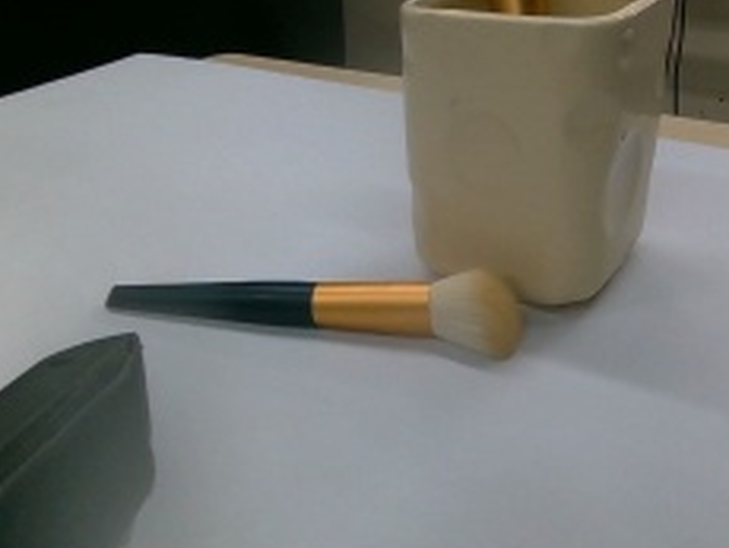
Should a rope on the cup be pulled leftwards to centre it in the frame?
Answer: yes
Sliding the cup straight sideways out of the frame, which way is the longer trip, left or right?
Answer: left
